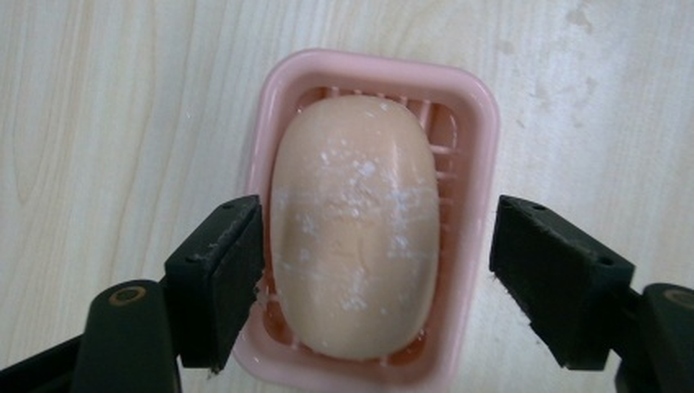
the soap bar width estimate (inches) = 2.2
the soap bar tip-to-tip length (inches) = 3.6
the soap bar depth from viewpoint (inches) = 4.4
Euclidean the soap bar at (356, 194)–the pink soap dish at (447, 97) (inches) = 2.0
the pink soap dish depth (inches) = 5.1
